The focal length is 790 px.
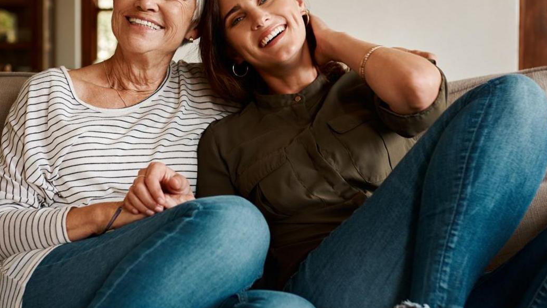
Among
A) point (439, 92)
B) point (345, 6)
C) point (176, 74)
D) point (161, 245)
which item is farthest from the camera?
point (345, 6)

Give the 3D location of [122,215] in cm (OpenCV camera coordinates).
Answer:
(-25, 10, 129)

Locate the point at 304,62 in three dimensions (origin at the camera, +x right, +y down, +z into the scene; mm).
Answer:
(62, -182, 1599)

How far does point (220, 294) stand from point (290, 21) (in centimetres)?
62

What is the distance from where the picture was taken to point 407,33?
225 cm

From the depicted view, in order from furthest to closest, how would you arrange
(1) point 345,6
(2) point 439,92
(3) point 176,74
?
(1) point 345,6 → (3) point 176,74 → (2) point 439,92

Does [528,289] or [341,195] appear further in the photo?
[341,195]

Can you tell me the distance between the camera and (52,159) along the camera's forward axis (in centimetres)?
143

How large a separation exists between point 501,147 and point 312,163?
0.39 metres

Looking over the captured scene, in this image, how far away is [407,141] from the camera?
5.01 feet

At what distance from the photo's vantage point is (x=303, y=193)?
1.44 metres

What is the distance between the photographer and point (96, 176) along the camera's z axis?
1429 millimetres

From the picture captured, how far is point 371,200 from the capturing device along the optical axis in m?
1.27

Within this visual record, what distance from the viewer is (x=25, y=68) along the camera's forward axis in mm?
5605

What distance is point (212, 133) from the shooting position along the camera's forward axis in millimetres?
1554

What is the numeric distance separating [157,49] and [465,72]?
3.37ft

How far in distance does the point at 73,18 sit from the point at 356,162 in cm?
485

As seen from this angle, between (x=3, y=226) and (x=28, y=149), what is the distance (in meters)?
0.16

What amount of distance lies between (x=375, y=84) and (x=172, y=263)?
535 millimetres

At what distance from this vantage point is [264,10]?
1.55 metres

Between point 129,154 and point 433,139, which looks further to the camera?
point 129,154

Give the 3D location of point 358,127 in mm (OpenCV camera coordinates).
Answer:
(156, -49, 1479)
